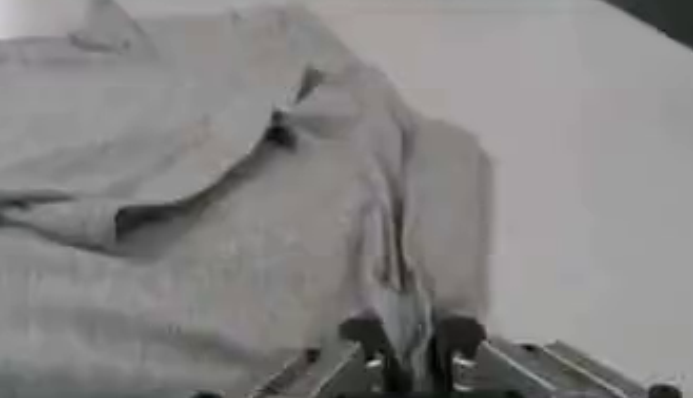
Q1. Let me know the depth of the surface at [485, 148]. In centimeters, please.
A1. approx. 37.6 cm

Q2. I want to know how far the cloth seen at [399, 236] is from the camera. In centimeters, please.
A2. approx. 28.3 cm

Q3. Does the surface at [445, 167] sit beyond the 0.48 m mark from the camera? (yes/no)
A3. no

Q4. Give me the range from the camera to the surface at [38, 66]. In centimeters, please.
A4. approx. 44.8 cm

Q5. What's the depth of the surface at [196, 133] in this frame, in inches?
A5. approx. 14.0 in

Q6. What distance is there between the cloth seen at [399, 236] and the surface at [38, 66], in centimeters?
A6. approx. 28.7 cm

